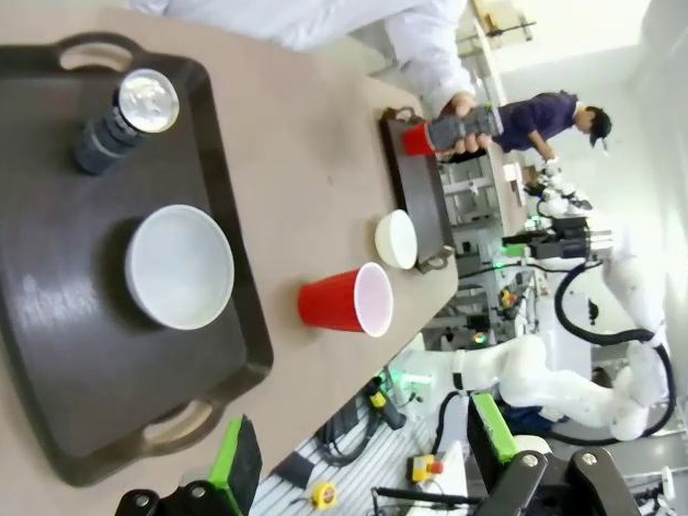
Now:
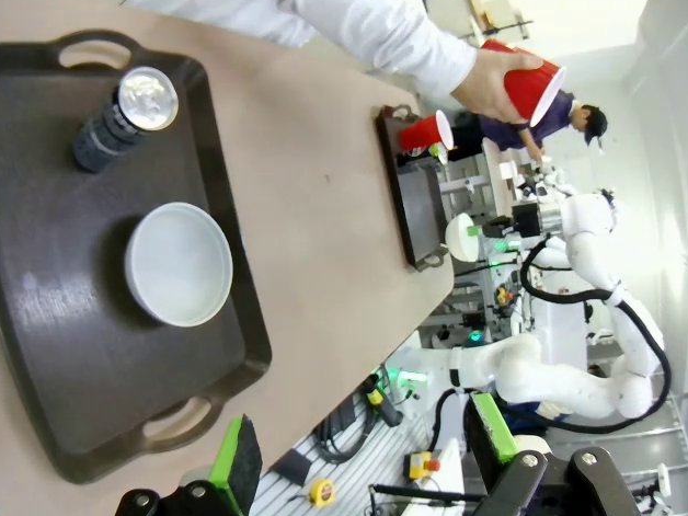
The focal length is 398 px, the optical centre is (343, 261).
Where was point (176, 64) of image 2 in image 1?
[178, 66]
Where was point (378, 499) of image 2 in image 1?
[381, 501]
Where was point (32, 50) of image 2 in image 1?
[32, 53]
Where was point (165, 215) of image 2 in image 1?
[167, 217]
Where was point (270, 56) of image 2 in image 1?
[273, 59]
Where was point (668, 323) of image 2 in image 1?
[672, 326]
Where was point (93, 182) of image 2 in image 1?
[94, 184]
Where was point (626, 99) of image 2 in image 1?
[629, 100]
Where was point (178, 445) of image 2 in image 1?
[178, 448]
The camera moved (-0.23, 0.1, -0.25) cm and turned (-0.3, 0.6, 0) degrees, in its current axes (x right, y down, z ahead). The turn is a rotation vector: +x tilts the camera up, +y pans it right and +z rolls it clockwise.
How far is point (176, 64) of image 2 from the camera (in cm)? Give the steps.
Match in image 1: (178, 66)
Lens distortion: too large to triangulate
Depth ≈ 38.6 cm
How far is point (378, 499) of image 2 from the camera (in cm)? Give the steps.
Match in image 1: (381, 501)
Lens distortion: too large to triangulate
Depth ≈ 93.3 cm
